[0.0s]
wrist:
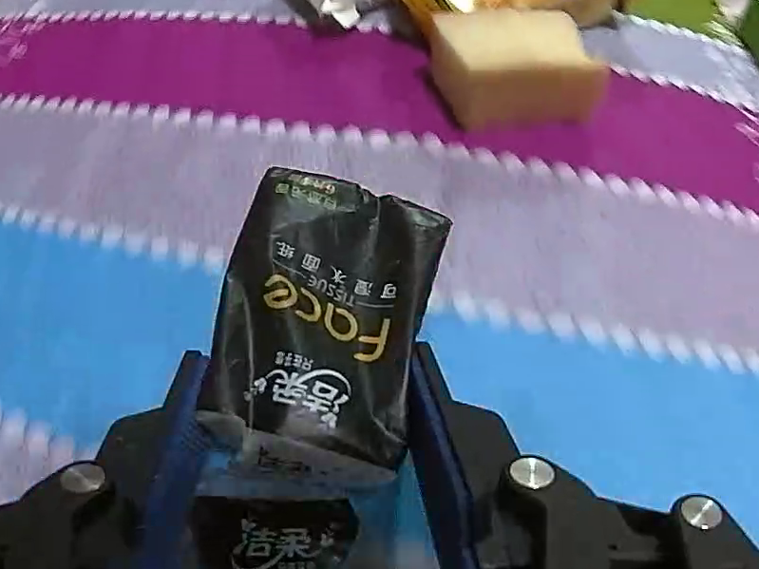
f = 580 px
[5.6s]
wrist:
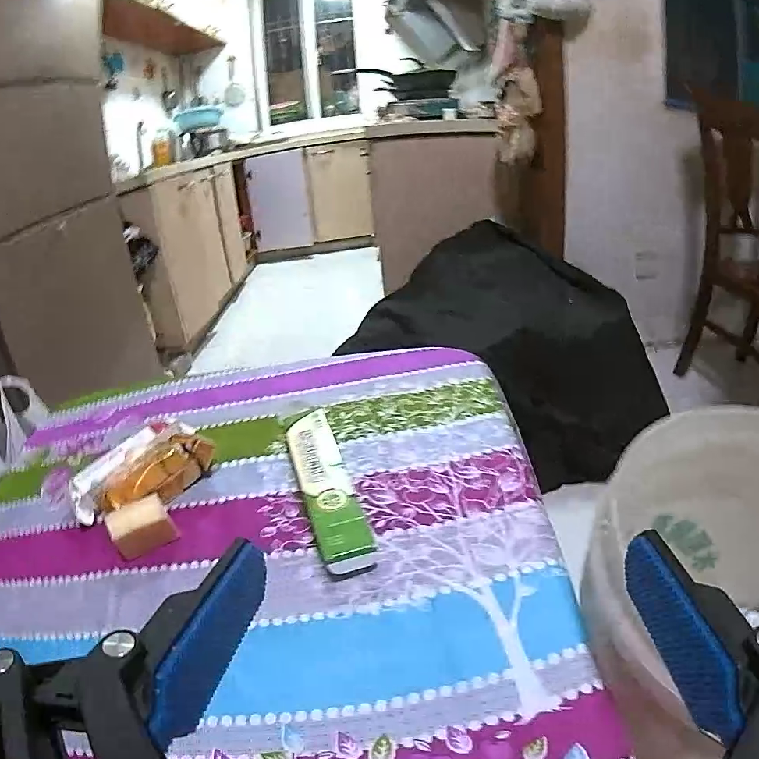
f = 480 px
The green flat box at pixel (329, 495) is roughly 0.036 m across.
